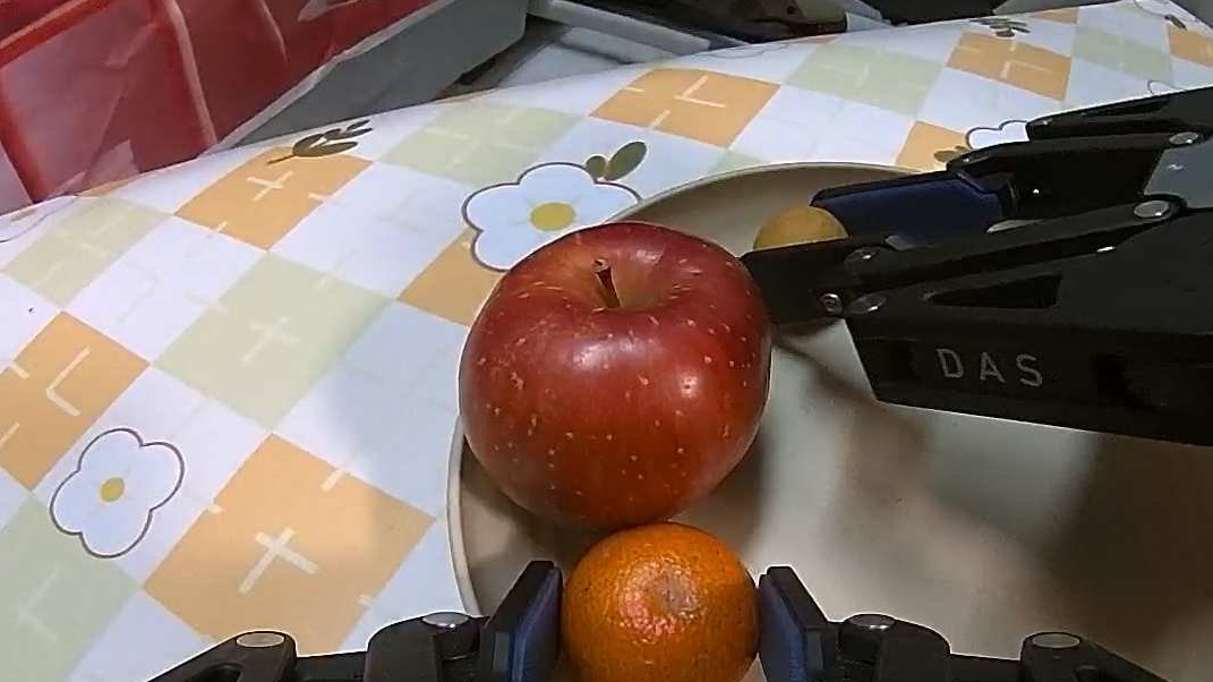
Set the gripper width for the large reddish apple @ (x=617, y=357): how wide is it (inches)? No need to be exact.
2 inches

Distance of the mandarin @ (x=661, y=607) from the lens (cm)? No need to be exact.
14 centimetres

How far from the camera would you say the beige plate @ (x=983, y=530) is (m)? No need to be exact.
0.19 metres

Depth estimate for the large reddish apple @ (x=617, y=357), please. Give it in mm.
148 millimetres

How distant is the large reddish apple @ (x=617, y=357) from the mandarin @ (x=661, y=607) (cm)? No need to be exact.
4 centimetres

